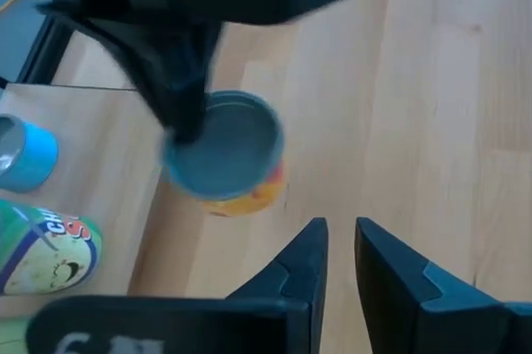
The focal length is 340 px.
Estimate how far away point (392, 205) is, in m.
0.300
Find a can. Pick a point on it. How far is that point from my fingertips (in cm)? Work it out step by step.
Where the fingertips would meet: at (339, 233), depth ≈ 11.0 cm
Can: at (35, 245), depth ≈ 22.2 cm
Ahead = object depth - fingertip depth = 22.2 - 11.0 = 11.2 cm
Right of the fingertips ≈ -19.0 cm
Down from the fingertips ≈ 2.8 cm
Straight-line distance = √(ahead² + right² + down²) = √(11.2² + (-19.0)² + 2.8²) = 22.2 cm
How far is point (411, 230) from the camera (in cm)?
29.0
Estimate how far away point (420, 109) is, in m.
0.323
